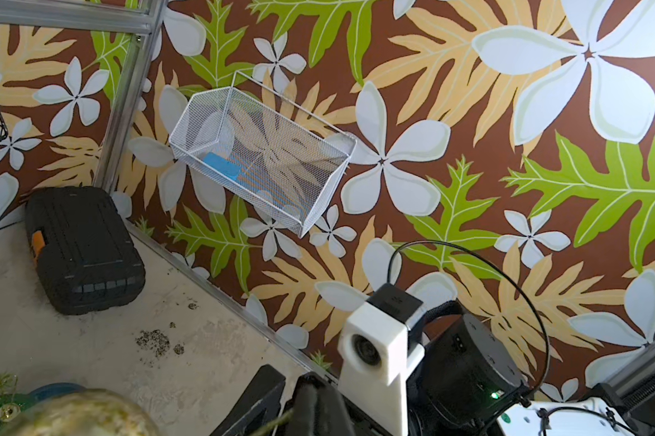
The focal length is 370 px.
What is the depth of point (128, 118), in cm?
79.6
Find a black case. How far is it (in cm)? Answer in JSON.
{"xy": [91, 268], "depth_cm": 61.9}
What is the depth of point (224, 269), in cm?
85.5
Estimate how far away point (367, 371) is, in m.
0.21
